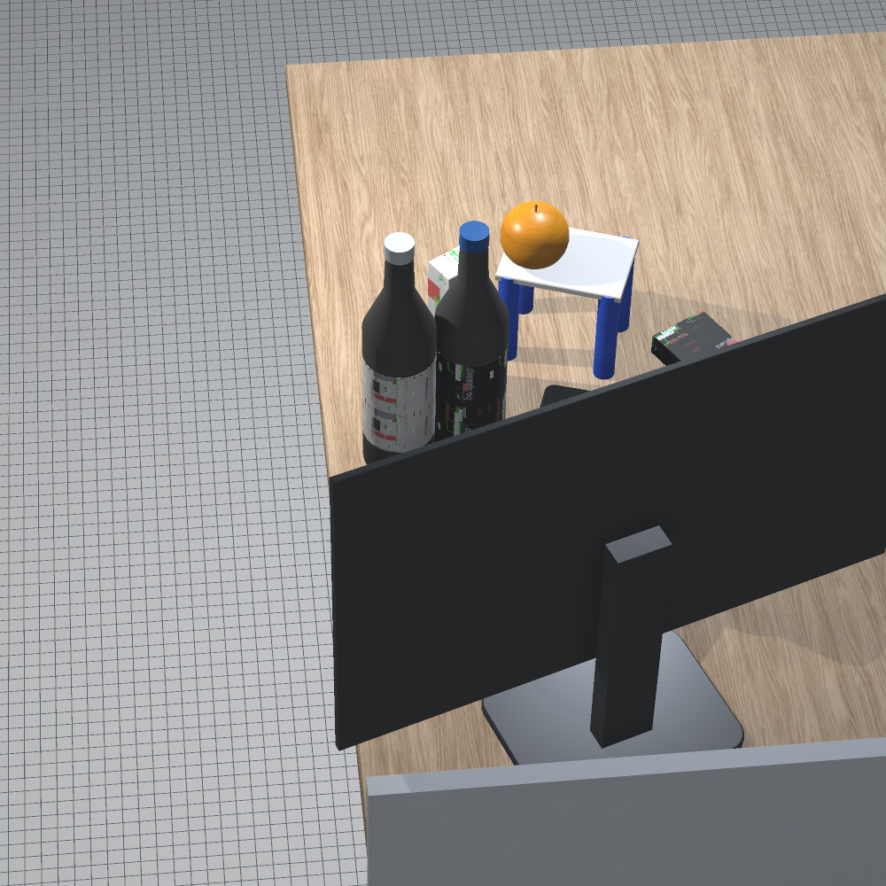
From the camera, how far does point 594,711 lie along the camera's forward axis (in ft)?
8.83

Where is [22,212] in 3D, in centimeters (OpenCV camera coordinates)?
(-63.4, -34.8, 424.5)

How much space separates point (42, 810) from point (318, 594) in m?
0.48

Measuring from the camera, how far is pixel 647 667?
264.7cm

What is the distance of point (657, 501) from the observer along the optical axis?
252.2 cm

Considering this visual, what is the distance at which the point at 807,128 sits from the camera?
337.0 centimetres

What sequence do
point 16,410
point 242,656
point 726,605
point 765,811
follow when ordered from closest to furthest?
point 765,811 < point 726,605 < point 242,656 < point 16,410

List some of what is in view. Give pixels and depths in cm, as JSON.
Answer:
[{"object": "monitor", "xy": [607, 544], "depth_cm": 252.8}]

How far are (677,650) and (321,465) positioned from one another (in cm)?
118.1

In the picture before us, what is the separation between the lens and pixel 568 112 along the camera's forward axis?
3384mm

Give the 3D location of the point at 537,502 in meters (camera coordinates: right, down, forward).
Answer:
(0.082, 0.052, 2.446)

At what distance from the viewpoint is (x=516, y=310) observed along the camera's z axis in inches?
119.63

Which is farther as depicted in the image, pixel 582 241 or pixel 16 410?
pixel 16 410

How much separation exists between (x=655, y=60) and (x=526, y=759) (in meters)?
1.10

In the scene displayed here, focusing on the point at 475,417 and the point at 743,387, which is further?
the point at 475,417

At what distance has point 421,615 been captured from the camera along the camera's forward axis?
97.71 inches

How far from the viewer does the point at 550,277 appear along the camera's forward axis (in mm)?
3001

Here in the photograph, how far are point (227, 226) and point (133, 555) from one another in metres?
0.67
